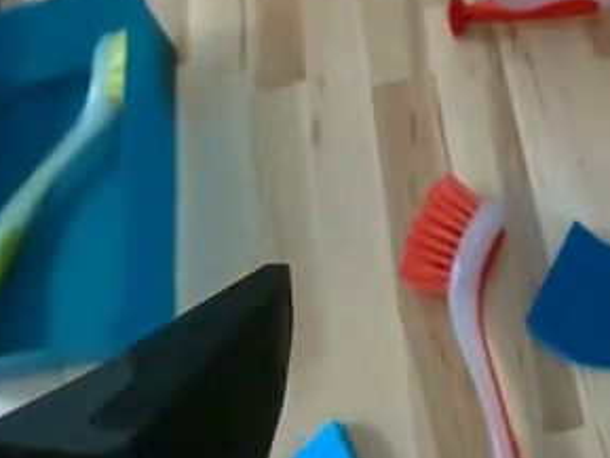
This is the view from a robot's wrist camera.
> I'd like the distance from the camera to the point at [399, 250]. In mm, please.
about 401 mm
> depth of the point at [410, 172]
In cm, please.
about 41.6 cm
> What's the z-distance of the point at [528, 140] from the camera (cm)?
about 39.1 cm
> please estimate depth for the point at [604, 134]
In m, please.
about 0.374 m
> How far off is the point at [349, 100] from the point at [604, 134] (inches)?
about 6.5 in
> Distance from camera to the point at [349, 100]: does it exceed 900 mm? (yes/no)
no
